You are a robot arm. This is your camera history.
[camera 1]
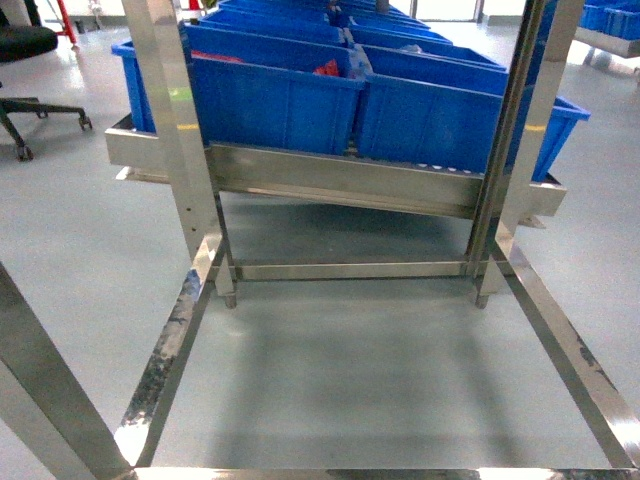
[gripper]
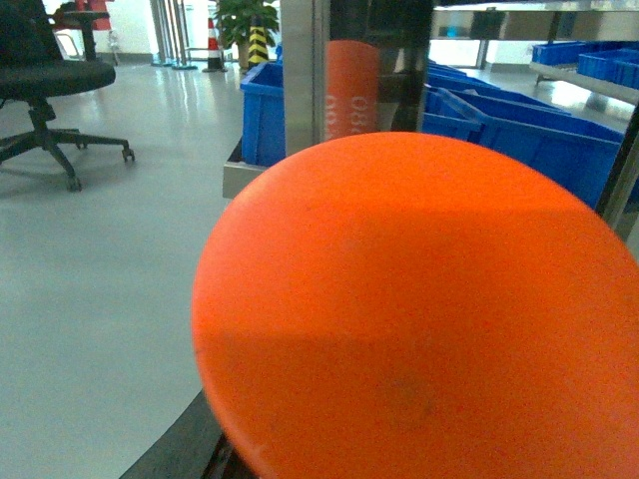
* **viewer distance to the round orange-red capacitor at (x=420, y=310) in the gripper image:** 59 mm
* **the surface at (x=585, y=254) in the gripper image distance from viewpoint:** 65 mm
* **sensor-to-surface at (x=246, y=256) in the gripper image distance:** 65 mm
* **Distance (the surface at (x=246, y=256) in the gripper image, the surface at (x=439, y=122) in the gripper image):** 815 mm
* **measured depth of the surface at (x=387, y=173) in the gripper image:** 74 mm
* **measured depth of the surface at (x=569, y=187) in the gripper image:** 903 mm
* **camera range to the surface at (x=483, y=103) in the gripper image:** 1110 mm
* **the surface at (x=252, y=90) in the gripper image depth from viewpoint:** 753 mm
